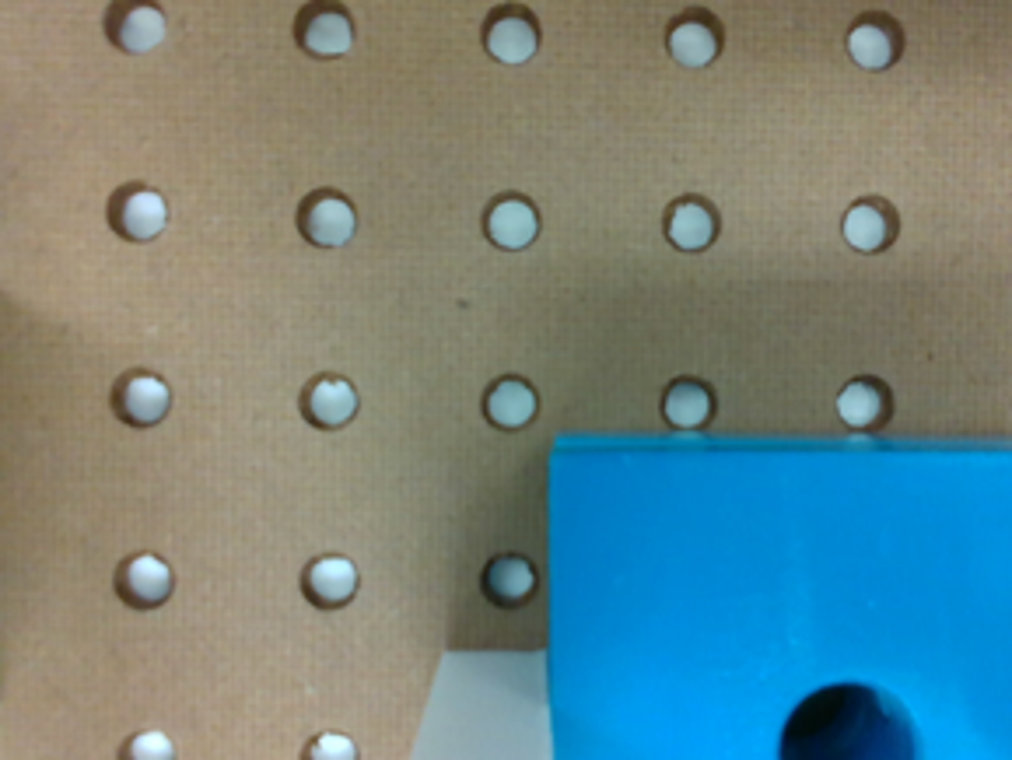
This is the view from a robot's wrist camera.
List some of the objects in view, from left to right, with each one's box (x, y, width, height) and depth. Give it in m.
1. white plastic part: [119, 7, 46, 49], 0.149 m
2. white plastic part: [123, 189, 45, 53], 0.150 m
3. white plastic part: [123, 375, 49, 49], 0.151 m
4. white plastic part: [305, 11, 49, 45], 0.150 m
5. white plastic part: [308, 196, 49, 53], 0.151 m
6. white plastic part: [308, 378, 49, 49], 0.152 m
7. white plastic part: [308, 557, 49, 45], 0.153 m
8. white plastic part: [487, 18, 52, 49], 0.152 m
9. white plastic part: [487, 200, 52, 49], 0.153 m
10. white plastic part: [487, 378, 49, 53], 0.154 m
11. white plastic part: [665, 382, 46, 49], 0.155 m
12. white plastic part: [669, 21, 49, 49], 0.153 m
13. white plastic part: [669, 203, 45, 49], 0.154 m
14. white plastic part: [844, 203, 45, 49], 0.155 m
15. white plastic part: [847, 25, 46, 45], 0.154 m

